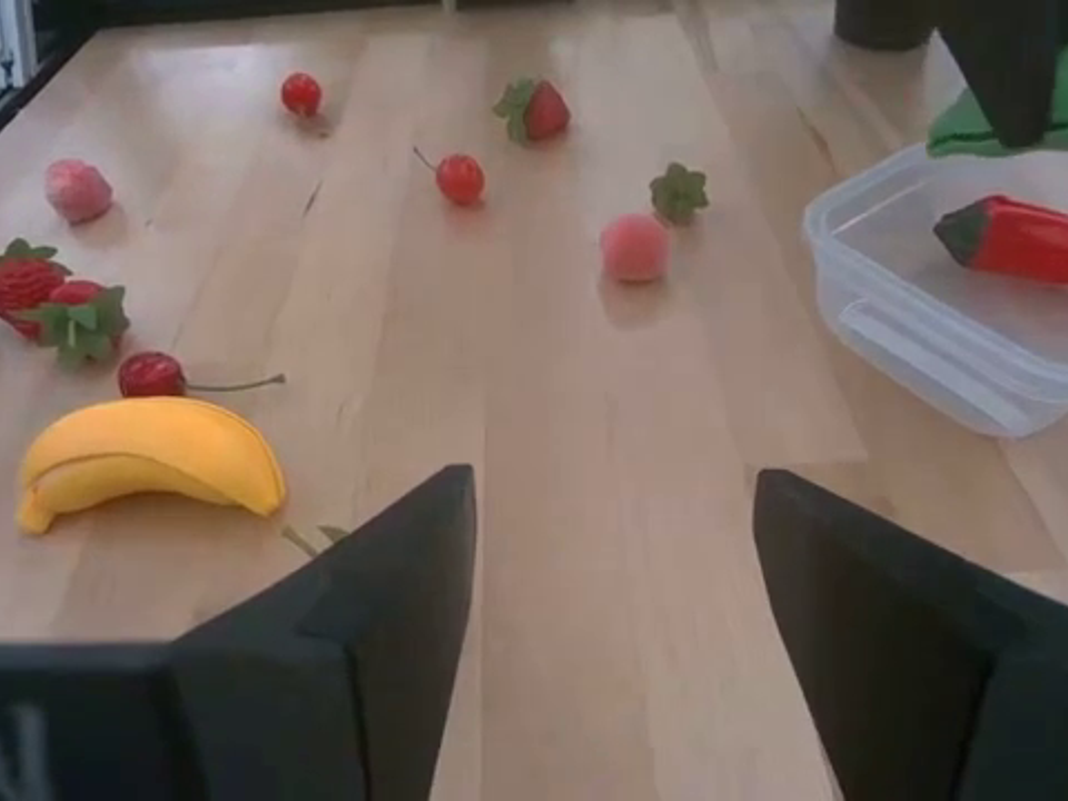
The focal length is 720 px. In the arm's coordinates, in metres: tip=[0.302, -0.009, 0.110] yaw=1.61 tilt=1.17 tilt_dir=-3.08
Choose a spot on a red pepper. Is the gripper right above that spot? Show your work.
Red pepper: at (1042, 245)
Going straight down, the gripper lands at: (606, 791)
Offset right in the picture ≈ 0.195 m
Offset up in the picture ≈ 0.199 m
Picture right, in the arm's axes = (cos(yaw), sin(yaw)) = (cos(1.61), sin(1.61)) = (-0.039, 0.999)
Picture up, in the arm's axes = (-sin(yaw), cos(yaw)) = (-0.999, -0.039)
Move = offset right × picture right + offset up × picture up = 0.195 × (-0.039, 0.999) + 0.199 × (-0.999, -0.039) = (-0.206, 0.187) m
Target = tip + move = (0.302, -0.009) + (-0.206, 0.187) = (0.096, 0.178) m
Distance to move = √((-0.206)² + 0.187²) = 0.278 m
Lined up (within 0.02 m)? 0.278 ≥ 0.02, so no
